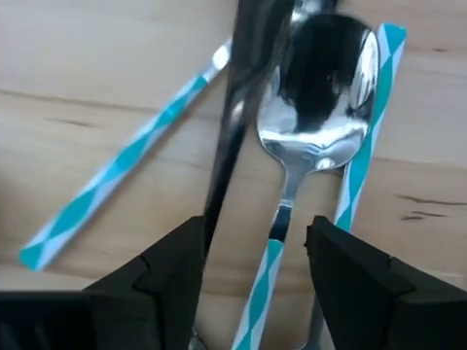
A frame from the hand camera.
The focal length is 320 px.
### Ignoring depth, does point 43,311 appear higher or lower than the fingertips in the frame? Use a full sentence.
Point 43,311 is lower in the frame.

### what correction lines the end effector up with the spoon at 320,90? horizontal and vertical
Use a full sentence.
Centering the claw on the spoon at 320,90 means moving it 27 mm to the right and 44 mm up.

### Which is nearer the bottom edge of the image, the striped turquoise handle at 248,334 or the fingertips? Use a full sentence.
The striped turquoise handle at 248,334 is closer to the bottom edge than the fingertips.

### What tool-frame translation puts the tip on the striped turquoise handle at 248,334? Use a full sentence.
For the jaws to reach the striped turquoise handle at 248,334, they need to travel 0 mm to the left, 45 mm down and 2 mm back.

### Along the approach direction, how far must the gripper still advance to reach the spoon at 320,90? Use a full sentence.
Counting only the direction the gripper points, the spoon at 320,90 is ahead of the jaw tips by 30 mm.

